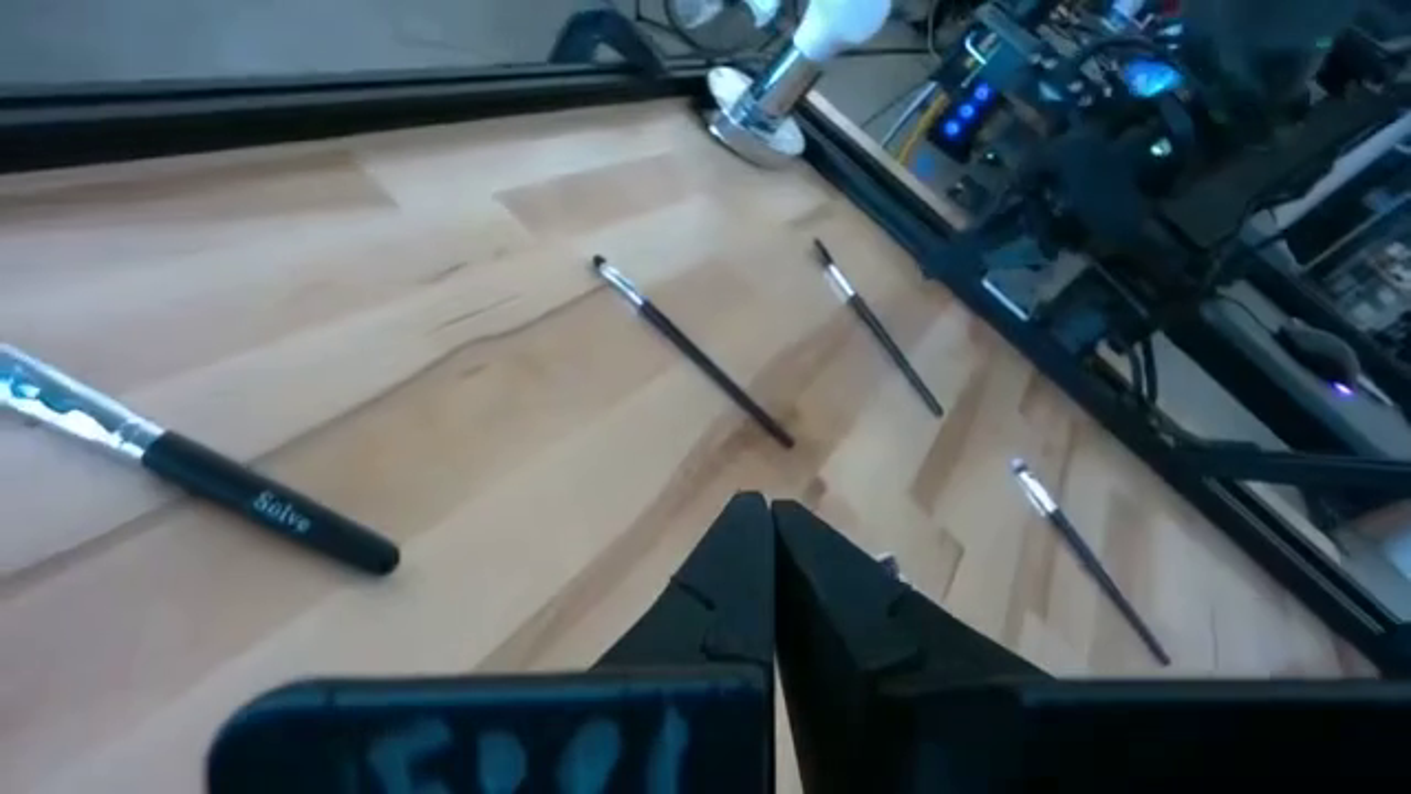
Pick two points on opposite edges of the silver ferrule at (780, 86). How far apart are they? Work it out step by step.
Actual span ≈ 6.4 cm
Endpoints: (747, 124), (806, 58)
Apparent span = √((806 − 747)² + (124 − 58)²) = 89 px
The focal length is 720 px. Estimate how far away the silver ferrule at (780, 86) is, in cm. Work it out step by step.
Depth = focal length × actual span ÷ apparent span = 720 × 6.4 ÷ 89 = 51.8 cm
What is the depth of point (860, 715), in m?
0.063
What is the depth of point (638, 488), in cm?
29.2
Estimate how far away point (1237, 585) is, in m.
0.530
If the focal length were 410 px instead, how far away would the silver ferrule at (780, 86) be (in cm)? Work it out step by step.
Depth = focal length × actual span ÷ apparent span = 410 × 6.4 ÷ 89 = 29.5 cm
